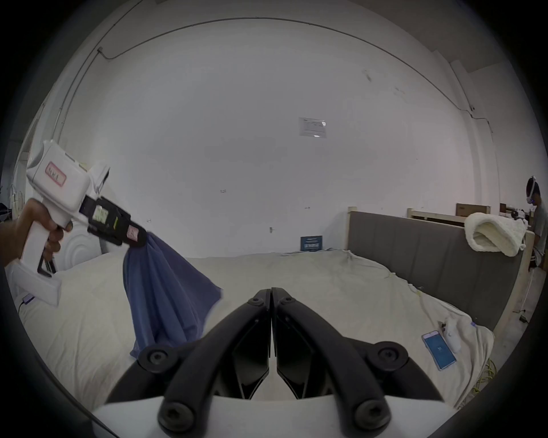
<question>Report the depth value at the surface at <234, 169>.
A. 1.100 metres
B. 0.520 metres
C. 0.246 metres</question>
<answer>A</answer>
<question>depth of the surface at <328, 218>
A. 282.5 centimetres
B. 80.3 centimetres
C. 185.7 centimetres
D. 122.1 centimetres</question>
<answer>D</answer>
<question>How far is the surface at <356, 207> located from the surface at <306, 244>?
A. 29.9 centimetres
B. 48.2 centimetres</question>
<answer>B</answer>
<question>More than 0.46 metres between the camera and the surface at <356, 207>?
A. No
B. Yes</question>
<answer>B</answer>
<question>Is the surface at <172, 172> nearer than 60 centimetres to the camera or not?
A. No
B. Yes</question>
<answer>A</answer>
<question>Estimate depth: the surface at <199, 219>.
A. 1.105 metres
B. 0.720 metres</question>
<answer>A</answer>
